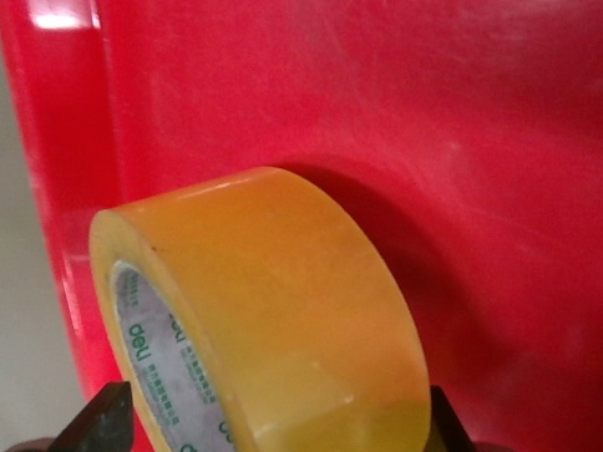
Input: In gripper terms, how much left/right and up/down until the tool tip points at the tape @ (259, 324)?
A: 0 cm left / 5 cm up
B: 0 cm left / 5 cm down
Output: A
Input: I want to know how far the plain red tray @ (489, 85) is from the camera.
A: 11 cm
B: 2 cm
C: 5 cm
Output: A
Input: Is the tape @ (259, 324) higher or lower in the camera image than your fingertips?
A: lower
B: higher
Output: B
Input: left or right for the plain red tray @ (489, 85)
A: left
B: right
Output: B
